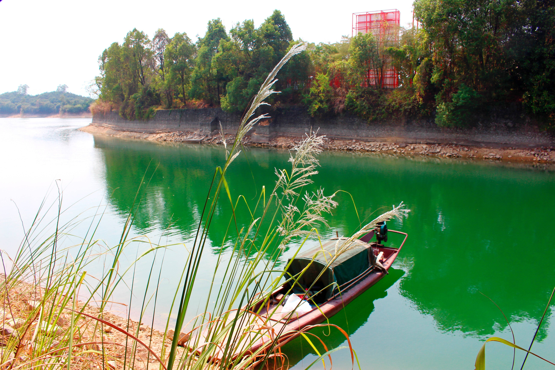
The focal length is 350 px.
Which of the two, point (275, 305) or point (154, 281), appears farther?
point (154, 281)

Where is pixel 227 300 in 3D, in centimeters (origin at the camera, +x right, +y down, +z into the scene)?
(-85, 199, 594)

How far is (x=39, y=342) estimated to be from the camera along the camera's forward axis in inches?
64.9

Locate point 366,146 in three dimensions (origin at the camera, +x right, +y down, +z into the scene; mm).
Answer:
(5914, -2555, 22953)

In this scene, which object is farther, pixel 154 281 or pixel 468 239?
pixel 468 239

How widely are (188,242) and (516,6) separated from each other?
738 inches

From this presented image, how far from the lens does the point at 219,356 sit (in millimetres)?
3379

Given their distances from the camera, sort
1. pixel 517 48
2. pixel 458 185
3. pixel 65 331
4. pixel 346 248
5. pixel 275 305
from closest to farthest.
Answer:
pixel 346 248 → pixel 65 331 → pixel 275 305 → pixel 458 185 → pixel 517 48

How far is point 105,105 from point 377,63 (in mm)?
36191

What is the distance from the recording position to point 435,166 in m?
17.0

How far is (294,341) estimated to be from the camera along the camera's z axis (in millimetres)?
4738

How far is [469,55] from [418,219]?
12750mm

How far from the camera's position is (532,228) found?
910 centimetres

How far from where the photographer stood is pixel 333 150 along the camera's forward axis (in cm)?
2348

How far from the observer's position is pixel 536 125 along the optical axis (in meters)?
17.8

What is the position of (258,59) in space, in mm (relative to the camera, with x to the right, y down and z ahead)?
(-1463, -9629, 26688)

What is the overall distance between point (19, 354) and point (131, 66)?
40.3m

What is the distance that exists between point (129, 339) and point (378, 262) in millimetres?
4078

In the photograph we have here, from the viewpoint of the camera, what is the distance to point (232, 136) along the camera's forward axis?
2747cm

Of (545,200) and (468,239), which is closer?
(468,239)

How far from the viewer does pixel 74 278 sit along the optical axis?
160 cm

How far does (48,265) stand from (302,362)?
3408 millimetres

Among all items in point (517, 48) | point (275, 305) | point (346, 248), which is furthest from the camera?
point (517, 48)
